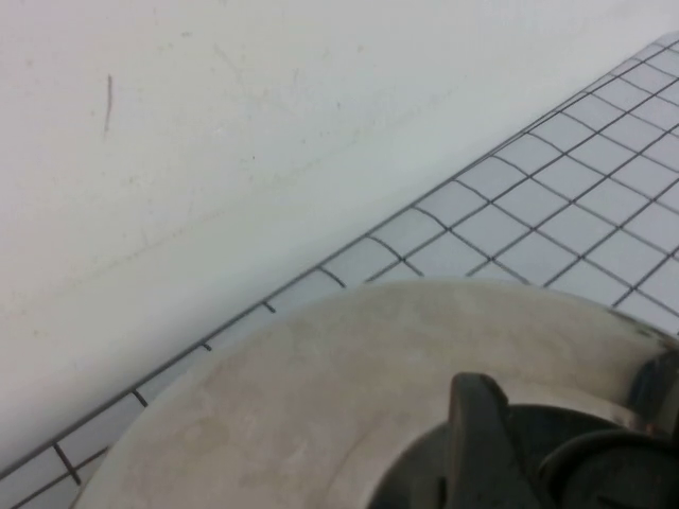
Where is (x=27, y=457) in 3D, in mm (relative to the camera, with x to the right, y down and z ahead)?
(-162, 102, 339)

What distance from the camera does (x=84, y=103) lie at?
10.67 inches

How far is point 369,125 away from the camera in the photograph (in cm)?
40.4

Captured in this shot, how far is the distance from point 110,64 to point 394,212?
25.1 cm

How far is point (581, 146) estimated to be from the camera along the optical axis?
549 mm

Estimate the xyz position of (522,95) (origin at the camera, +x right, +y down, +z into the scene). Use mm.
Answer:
(149, -133, 512)

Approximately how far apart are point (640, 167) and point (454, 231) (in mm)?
179

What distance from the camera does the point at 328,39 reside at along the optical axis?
343 millimetres

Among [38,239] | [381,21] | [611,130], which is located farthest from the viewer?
[611,130]

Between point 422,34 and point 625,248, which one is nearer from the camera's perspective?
point 422,34

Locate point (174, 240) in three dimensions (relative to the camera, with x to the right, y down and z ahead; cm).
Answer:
(-8.6, -1.2, 34.4)

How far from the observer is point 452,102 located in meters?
0.45

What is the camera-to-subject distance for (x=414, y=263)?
453 mm

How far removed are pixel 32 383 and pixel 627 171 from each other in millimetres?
463

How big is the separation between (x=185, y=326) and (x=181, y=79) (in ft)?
0.50

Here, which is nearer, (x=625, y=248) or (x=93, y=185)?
(x=93, y=185)

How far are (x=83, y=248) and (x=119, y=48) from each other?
9.7 centimetres

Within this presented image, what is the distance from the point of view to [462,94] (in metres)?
0.45

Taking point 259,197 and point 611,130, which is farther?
point 611,130

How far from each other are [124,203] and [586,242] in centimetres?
33.3

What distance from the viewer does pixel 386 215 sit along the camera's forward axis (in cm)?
47.1

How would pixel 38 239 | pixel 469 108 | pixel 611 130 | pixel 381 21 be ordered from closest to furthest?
pixel 38 239, pixel 381 21, pixel 469 108, pixel 611 130

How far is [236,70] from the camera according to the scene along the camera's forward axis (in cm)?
31.4
